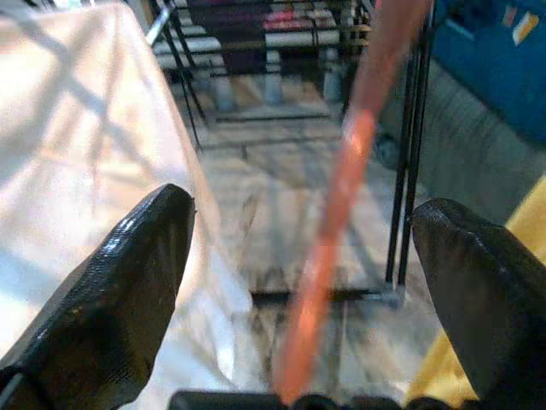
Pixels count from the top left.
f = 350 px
- the spot at pixel x=409, y=342 camera depth (cm): 81.5
- the spot at pixel x=394, y=270 range from camera (cm): 86.3
- the spot at pixel x=126, y=286 depth estimate (cm): 6.2
- the spot at pixel x=403, y=171 z distance from camera (cm): 73.1
